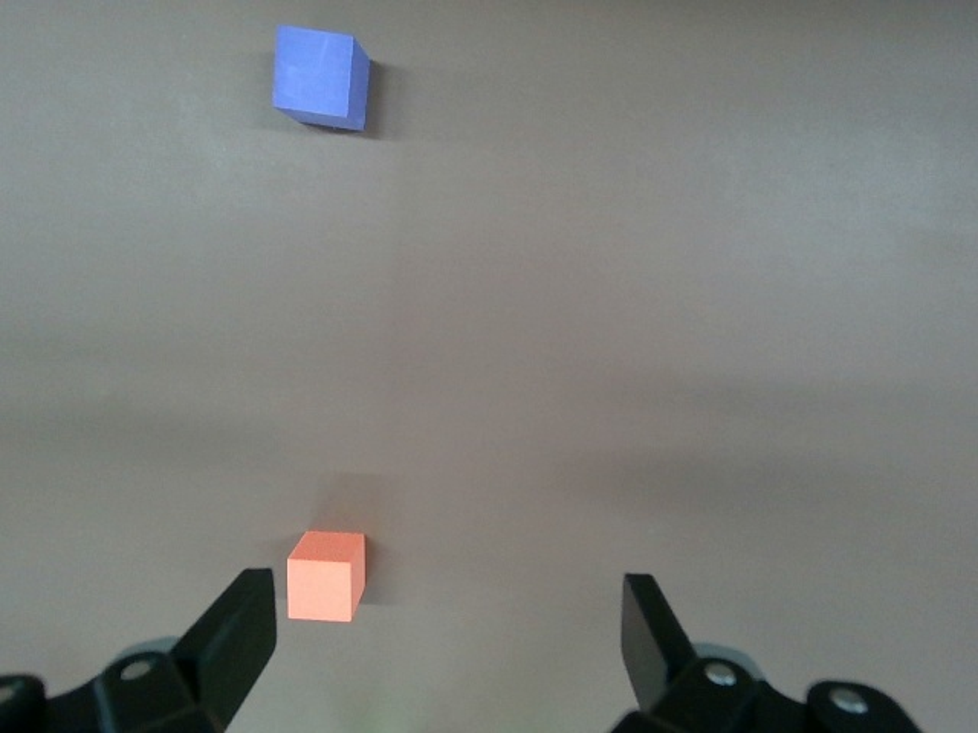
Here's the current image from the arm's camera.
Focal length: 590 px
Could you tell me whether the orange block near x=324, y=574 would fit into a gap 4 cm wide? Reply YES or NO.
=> NO
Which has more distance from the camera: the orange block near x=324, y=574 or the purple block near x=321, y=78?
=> orange block
